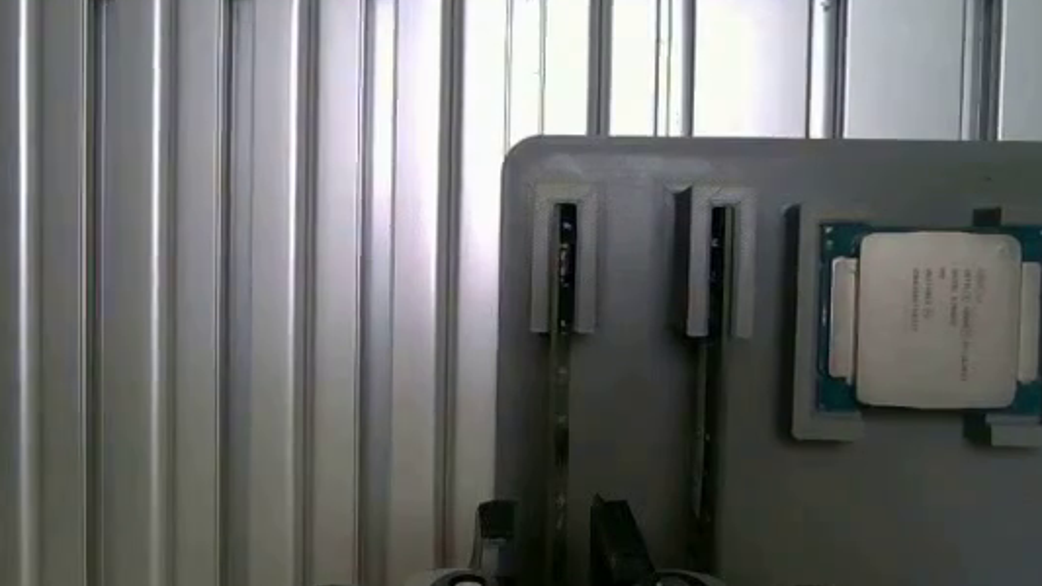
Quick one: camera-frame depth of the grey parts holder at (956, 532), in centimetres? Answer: 19.5
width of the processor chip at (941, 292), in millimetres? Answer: 38
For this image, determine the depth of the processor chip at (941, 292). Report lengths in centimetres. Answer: 18.0
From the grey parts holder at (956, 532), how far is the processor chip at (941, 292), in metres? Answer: 0.065
